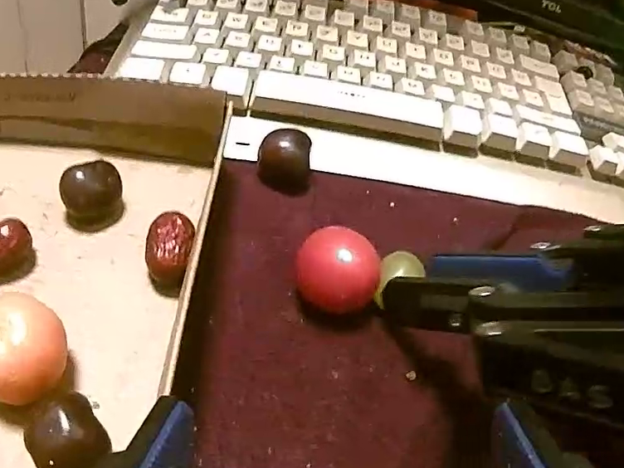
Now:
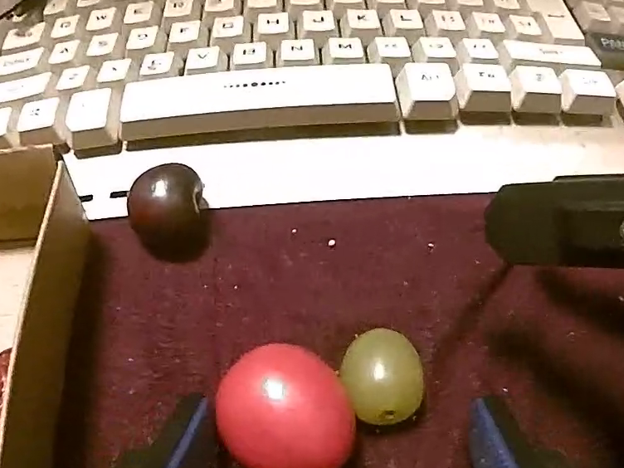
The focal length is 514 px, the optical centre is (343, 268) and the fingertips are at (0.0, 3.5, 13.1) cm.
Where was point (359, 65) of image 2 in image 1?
[421, 99]
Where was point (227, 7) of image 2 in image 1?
[332, 39]
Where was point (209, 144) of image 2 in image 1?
[311, 127]
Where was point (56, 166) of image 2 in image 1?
[226, 106]
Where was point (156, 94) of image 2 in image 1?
[281, 83]
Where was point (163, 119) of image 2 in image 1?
[285, 101]
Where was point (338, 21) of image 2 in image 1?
[408, 68]
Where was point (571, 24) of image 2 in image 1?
[564, 103]
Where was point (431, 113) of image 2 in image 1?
[463, 141]
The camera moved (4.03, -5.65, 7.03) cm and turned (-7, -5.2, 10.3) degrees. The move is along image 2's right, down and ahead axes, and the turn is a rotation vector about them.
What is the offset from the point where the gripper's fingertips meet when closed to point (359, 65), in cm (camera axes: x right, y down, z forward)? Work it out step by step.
Same point in image 1: (421, 99)
Lens distortion: small
Without the rotation = (421, 99) rotated by (7, 5.2, -10.3) degrees = (435, 6)
Shift in x = 435 - 359 = 76 px
Pixels from centre = 435 - 343 = 92 px
Depth = (focal length * move right - pixels from centre * move ahead) / shift = (514 * 4.03 - 92 * 7.03) / 76 = (2071.42 - 646.76) / 76 = 1424.66 / 76 = 18.7 cm
Right of the camera ~ 0.6 cm
Down from the camera ~ -7.8 cm
From the fingertips = (right, down, depth) - fingertips = (0.6, -7.8, 18.7) - (0.0, 3.5, 13.1) = (0.6, -11.3, 5.6) cm
Between the fingers? no
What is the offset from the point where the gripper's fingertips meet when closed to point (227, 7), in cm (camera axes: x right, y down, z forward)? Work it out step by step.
Same point in image 1: (332, 39)
Lens distortion: too large to triangulate
Depth ~ 19.4 cm
Right of the camera ~ -4.9 cm
Down from the camera ~ -11.1 cm
From the fingertips = (right, down, depth) - fingertips = (-4.9, -11.1, 19.4) - (0.0, 3.5, 13.1) = (-4.9, -14.6, 6.3) cm
Between the fingers? no
